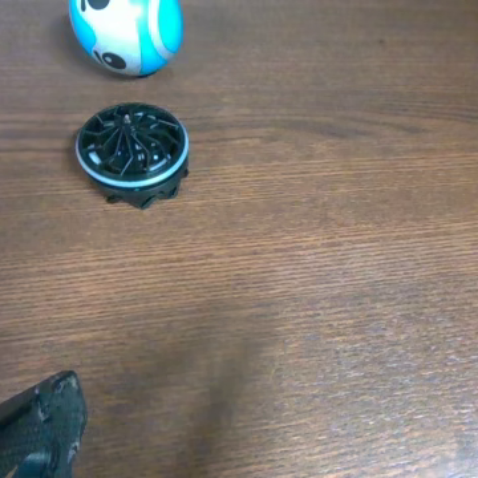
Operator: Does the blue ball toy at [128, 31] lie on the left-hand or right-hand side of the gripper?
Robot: Going by the photo, left.
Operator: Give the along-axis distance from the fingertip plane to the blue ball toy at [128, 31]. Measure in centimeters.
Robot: 17.7 cm along the approach axis.
